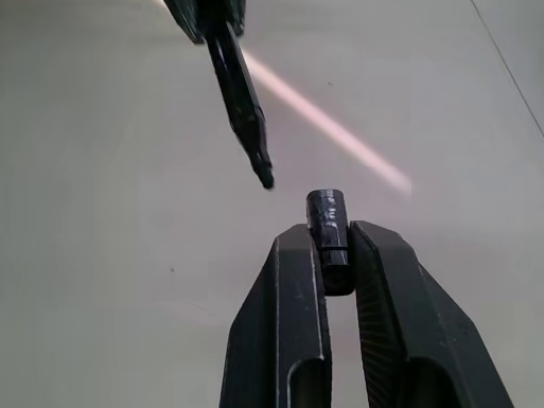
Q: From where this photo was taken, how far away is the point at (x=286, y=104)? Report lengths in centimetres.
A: Around 26.4 cm
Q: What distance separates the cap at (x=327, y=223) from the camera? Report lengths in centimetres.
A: Around 10.4 cm
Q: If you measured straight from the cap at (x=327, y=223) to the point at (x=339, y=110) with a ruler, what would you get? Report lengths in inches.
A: Around 7.1 in
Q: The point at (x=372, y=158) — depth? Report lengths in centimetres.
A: Around 25.5 cm
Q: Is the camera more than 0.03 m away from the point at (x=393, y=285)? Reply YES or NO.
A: YES
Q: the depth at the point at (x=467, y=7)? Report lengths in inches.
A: Around 14.5 in
